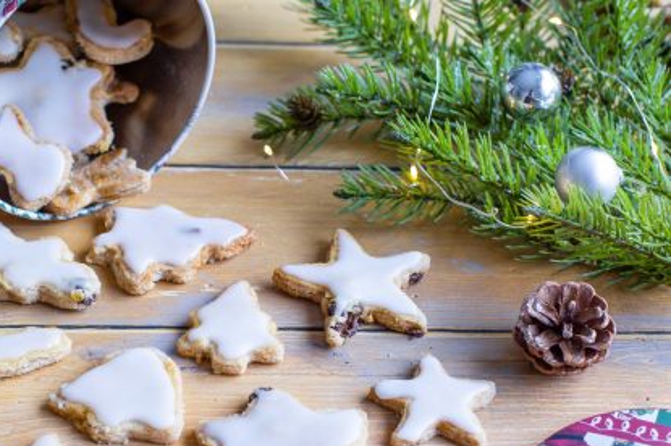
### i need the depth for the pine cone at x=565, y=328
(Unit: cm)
72.0 centimetres

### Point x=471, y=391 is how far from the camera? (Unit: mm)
712 millimetres

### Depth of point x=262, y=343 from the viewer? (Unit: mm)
732 millimetres

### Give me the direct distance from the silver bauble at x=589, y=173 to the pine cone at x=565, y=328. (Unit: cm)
7.0 centimetres

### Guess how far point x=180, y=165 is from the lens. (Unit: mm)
834 millimetres

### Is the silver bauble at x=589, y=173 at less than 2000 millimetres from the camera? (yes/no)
Yes

